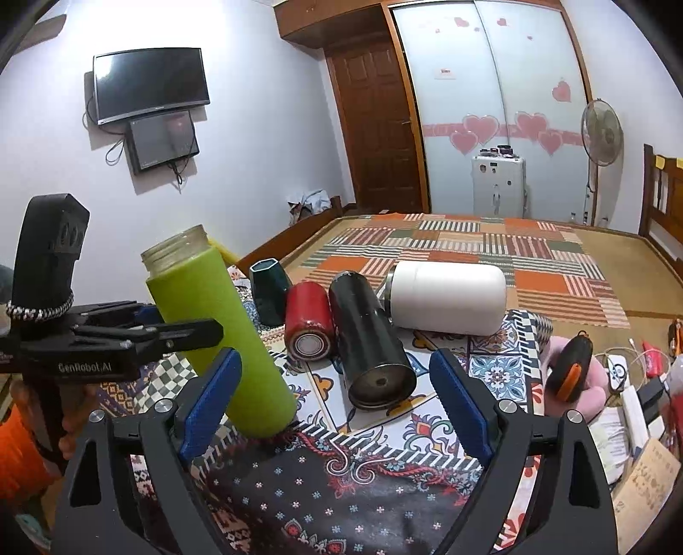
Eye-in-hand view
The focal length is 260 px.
Operator: Depth of the point at (459, 403) from the viewer? Answer in cm.
Robot: 8.0
Operator: I need to know: is the point at (468, 477) nearer the camera than the point at (328, 184) is?
Robot: Yes
Operator: Let me know how far beyond the point at (280, 366) the point at (487, 143) sits along the viewing direction. Answer in cm.
Robot: 122.0
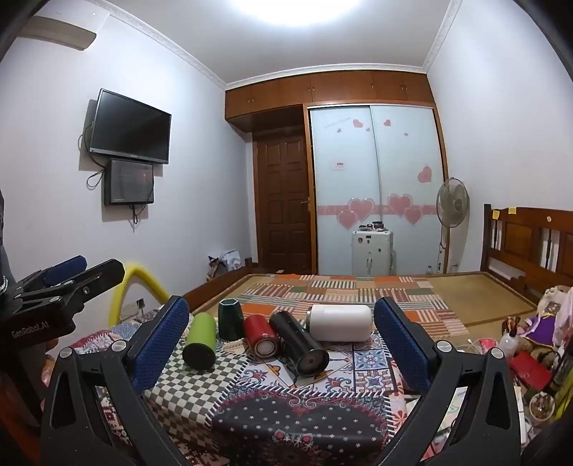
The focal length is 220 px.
Operator: Depth of the point at (399, 207) from the viewer? Answer in cm.
Robot: 204.8
Operator: I need to know: is the point at (153, 140) nearer the camera than the point at (299, 229) is?
Robot: Yes
Operator: Let me know how far beyond the point at (444, 214) the point at (395, 258) sits along the viewing direction. Answer in cm.
Robot: 65.6
